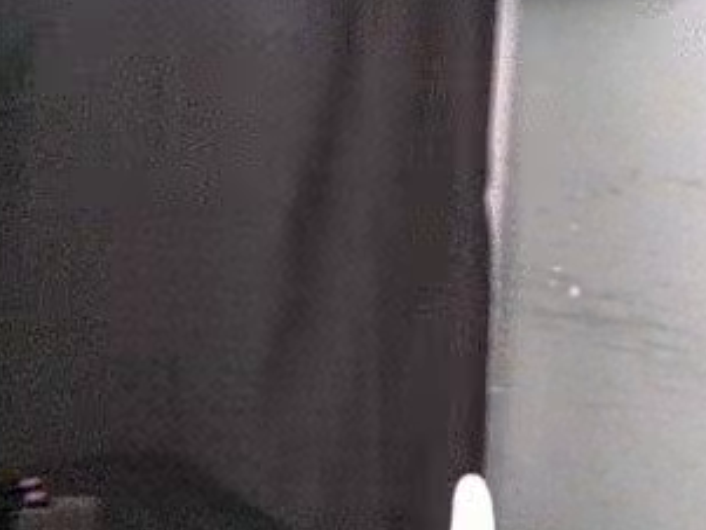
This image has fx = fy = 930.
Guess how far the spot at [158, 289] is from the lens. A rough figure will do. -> The spot at [158, 289] sits about 34 inches away.
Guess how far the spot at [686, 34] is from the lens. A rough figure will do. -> I'd say 30 inches.
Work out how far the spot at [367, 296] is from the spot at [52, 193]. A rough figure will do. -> Estimated: 12 inches.
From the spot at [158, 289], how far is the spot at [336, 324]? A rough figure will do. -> approx 7 inches
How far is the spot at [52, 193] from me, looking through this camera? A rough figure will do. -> Looks like 32 inches.
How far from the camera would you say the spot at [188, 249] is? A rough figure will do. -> About 34 inches from the camera.
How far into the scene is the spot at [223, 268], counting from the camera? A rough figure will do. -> The camera is 35 inches from the spot at [223, 268].
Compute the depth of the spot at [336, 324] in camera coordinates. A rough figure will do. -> Depth: 36 inches.
